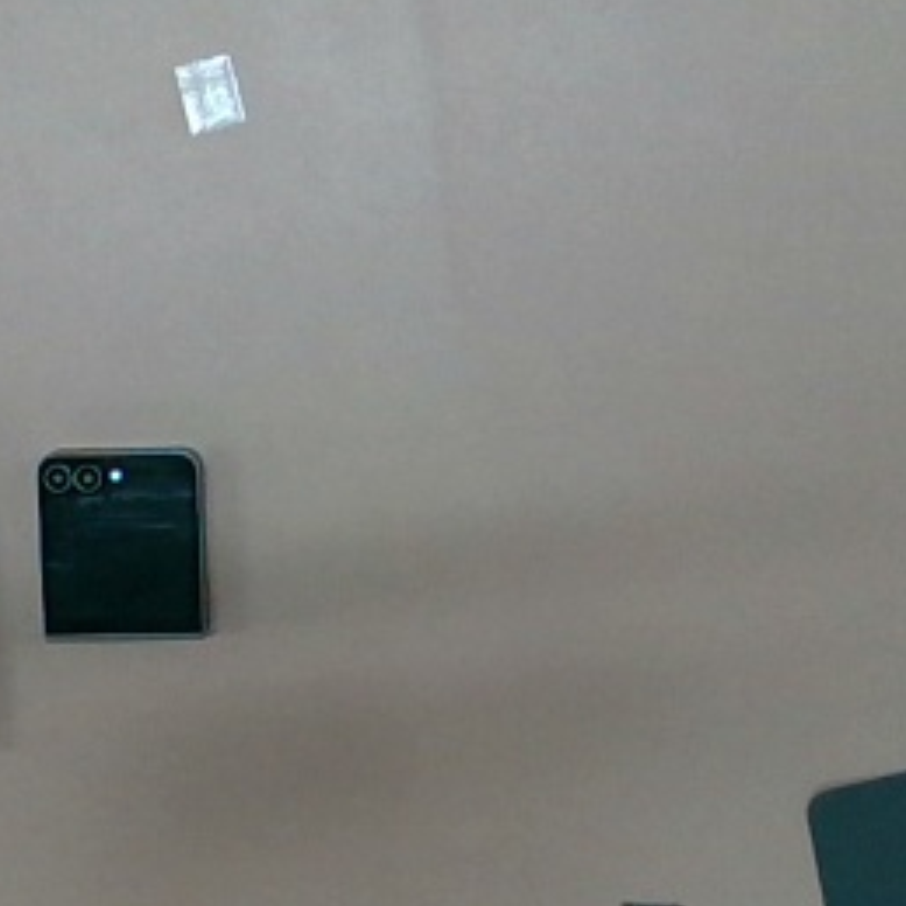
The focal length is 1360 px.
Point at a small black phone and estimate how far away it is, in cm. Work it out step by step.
Position in the image: (124, 508)
Edges: (124, 449), (124, 638)
Span in the image = 638 - 449 = 189 px
Actual span ~ 8.5 cm
Distance from the camera = focal length * actual span / span in the image = 1360 * 8.5 / 189 = 61.2 cm
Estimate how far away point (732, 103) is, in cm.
57.4
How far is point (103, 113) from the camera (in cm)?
58.2
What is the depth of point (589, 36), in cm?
57.2
